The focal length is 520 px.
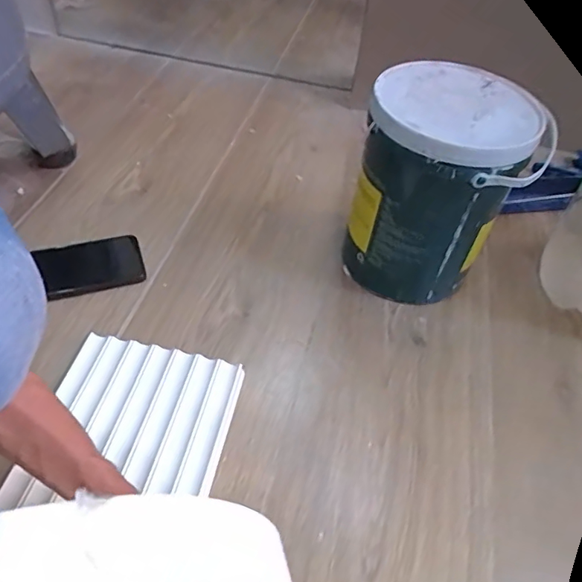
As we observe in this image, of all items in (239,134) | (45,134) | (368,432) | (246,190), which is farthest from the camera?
(239,134)

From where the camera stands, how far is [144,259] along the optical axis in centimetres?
65.6

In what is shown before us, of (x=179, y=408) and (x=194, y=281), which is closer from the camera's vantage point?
(x=179, y=408)

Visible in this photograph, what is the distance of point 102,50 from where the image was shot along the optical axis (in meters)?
1.074

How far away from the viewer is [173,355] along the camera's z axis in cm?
55.9

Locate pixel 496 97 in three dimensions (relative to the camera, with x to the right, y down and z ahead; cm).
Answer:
(24.1, -22.8, 60.6)

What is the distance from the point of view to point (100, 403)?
55.6 centimetres

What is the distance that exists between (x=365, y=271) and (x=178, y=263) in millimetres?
241

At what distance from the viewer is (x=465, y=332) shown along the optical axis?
650 mm

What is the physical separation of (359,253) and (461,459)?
0.880ft

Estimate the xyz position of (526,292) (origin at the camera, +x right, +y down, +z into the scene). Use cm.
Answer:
(32.8, 0.3, 71.9)

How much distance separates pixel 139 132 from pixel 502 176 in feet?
1.974

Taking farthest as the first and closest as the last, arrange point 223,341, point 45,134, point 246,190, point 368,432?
point 246,190, point 45,134, point 223,341, point 368,432

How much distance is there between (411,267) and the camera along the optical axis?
621 millimetres

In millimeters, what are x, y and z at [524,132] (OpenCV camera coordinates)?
(246, -166, 543)

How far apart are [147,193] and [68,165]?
116 mm

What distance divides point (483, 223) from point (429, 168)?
109mm

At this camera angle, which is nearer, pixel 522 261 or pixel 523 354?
pixel 523 354

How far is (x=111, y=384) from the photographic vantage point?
1.831ft

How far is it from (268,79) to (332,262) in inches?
22.42

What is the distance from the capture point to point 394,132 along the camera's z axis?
0.525 m

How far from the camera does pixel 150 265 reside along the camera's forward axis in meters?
0.651

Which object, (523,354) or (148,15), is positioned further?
(148,15)
